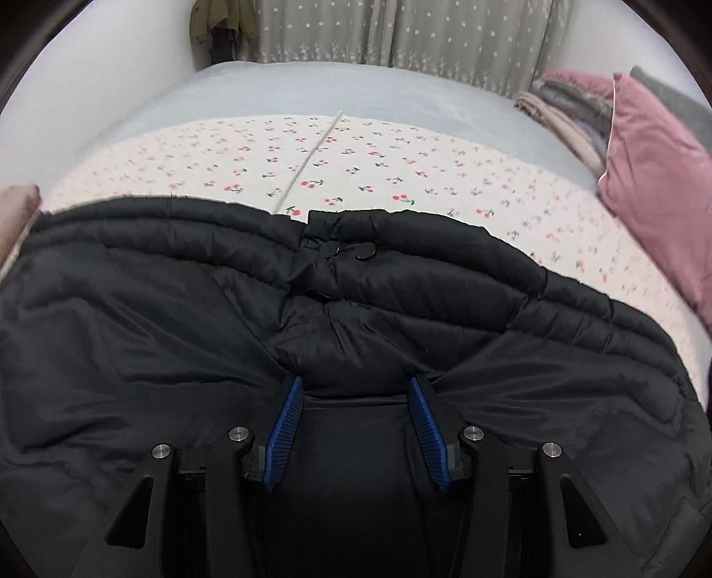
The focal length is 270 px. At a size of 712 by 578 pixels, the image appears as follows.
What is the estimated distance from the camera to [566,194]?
0.36 metres

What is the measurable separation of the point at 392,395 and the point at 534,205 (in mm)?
356

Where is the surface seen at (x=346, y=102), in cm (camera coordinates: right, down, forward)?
(-2.1, -43.3, 45.1)

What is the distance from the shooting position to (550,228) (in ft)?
0.92

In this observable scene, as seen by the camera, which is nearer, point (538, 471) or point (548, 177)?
point (538, 471)

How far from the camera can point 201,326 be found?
0.370 feet

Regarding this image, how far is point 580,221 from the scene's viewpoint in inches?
12.41

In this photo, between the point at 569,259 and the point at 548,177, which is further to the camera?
the point at 548,177

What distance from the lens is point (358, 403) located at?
0.12 meters

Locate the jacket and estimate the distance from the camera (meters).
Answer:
(178, 319), 0.112 meters

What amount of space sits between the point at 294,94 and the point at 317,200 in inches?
18.23

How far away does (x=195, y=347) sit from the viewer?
0.11 m

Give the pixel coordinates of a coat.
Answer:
[215,12]

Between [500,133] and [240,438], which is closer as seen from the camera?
[240,438]

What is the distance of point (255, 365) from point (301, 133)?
35.8 cm

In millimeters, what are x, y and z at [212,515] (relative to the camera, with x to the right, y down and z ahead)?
(-31, 44, 39)

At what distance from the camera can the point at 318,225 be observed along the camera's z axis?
14.0cm

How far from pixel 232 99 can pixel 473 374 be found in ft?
2.37

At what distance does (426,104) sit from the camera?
51.7cm
